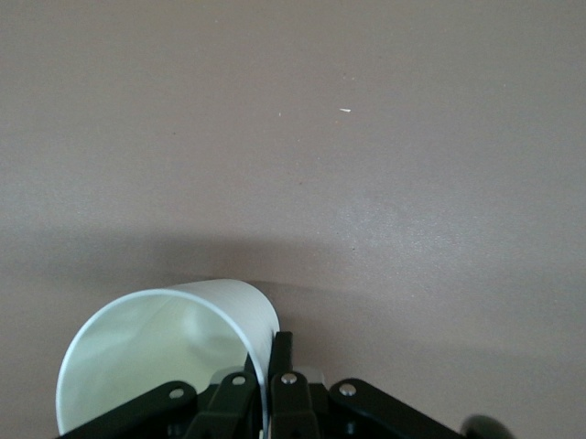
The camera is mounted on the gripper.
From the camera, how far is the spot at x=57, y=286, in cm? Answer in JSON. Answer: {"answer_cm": 20.9}
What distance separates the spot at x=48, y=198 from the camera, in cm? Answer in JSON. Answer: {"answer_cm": 21.3}
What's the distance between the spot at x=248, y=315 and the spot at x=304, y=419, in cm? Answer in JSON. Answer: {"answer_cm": 6.5}
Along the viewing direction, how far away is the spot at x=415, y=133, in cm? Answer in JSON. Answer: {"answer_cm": 20.9}
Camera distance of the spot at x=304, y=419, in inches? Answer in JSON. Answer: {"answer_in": 3.5}
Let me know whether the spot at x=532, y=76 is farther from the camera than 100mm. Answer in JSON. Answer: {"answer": true}
